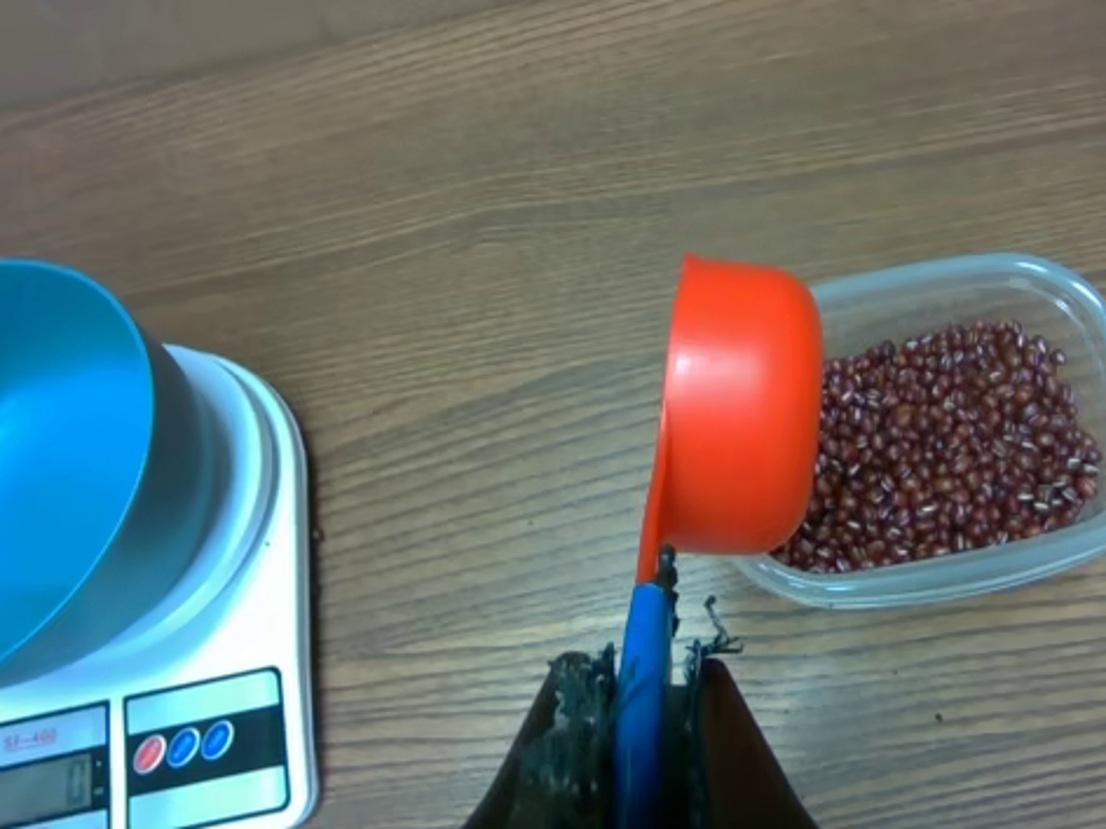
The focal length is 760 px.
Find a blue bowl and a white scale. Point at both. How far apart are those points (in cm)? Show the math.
Blue bowl: at (71, 460), depth ~ 33.4 cm
White scale: at (148, 745), depth ~ 30.6 cm
Difference in the image plane ~ 12.6 cm
Depth difference = 33.4 - 30.6 = 2.8 cm
Distance = sqrt(difference in the image plane**2 + depth difference**2) = sqrt(12.6**2 + 2.8**2) = 12.9 cm
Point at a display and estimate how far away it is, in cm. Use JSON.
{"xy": [41, 792], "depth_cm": 30.5}
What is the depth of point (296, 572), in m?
0.33
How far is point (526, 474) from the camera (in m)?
0.35
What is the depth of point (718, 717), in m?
0.07
